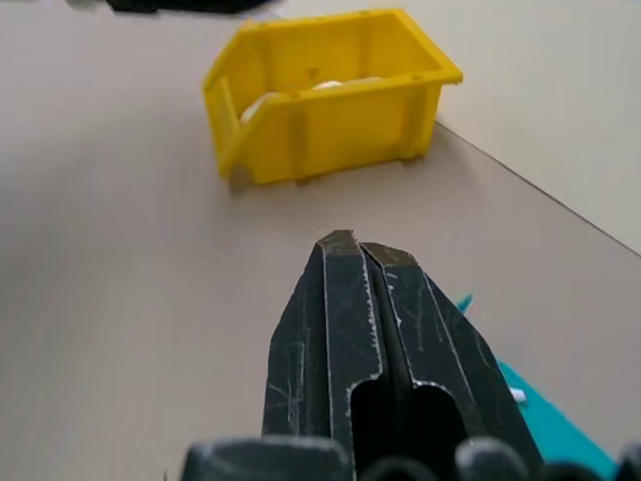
Work out how far pixel (254,73) is from the camera's viewpoint. In cm, please.
38.4 cm
From the camera, how far is pixel (324,166) (cm)?
35.1 cm
Give me the range from the camera to pixel (279,178). In cm, please.
34.8 cm
Taking 10 cm as the threshold, is pixel (139,474) beyond it from the camera? True or false?
true
Guess how far pixel (498,190) is from the lens. In cm, please.
36.4 cm
